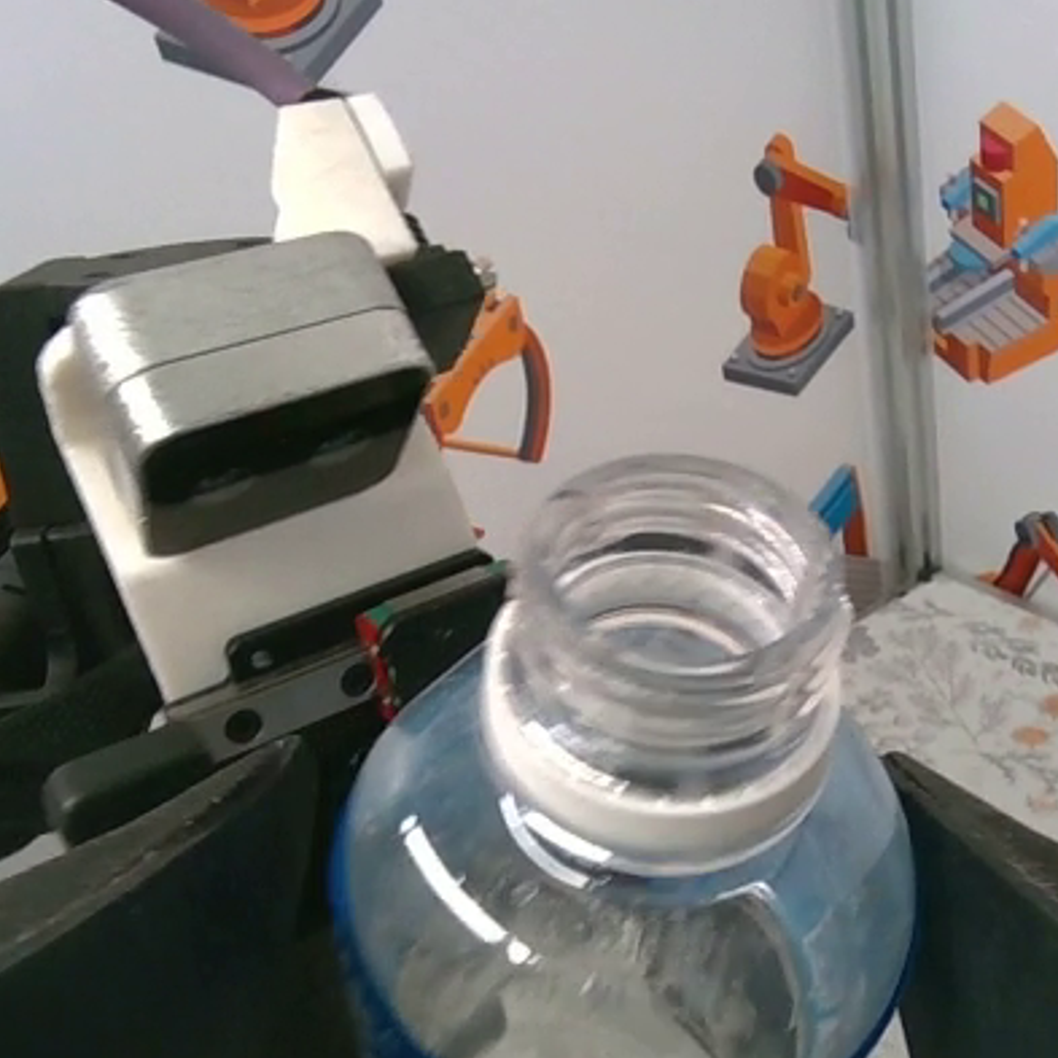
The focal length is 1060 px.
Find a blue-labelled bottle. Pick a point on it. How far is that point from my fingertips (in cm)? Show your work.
Where the fingertips would meet: pixel (585, 773), depth ≈ 14.9 cm
Blue-labelled bottle: pixel (625, 876), depth ≈ 9.3 cm
Ahead = object depth − fingertip depth = 9.3 − 14.9 = -5.6 cm
Right of the fingertips ≈ 0.4 cm
Down from the fingertips ≈ 0.2 cm
Distance = √(ahead² + right² + down²) = √((-5.6)² + 0.4² + 0.2²) = 5.6 cm
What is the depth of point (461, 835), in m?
0.100
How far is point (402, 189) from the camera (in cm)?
16.2
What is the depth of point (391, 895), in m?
0.102
